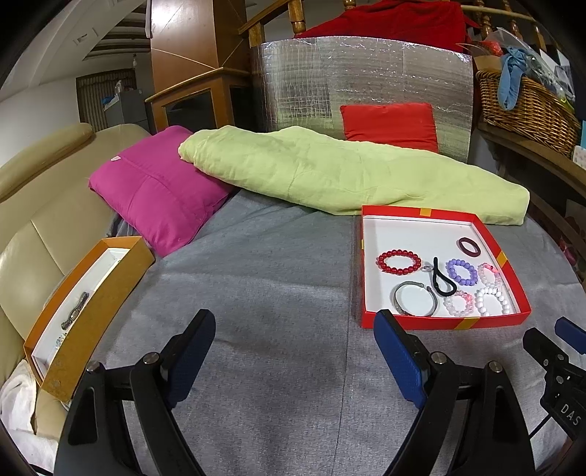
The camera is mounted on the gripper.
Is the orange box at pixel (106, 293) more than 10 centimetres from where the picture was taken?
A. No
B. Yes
B
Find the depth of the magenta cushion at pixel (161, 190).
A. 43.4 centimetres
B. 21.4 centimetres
A
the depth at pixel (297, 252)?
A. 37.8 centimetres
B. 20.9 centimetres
A
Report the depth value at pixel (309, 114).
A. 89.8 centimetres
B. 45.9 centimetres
A
